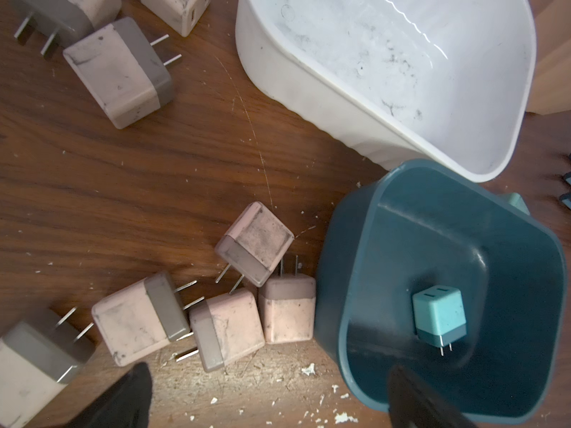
Question: Between the spot at pixel x=342, y=300 and the spot at pixel x=503, y=51, how much farther out is the latter?
Answer: It's 8.4 cm farther away.

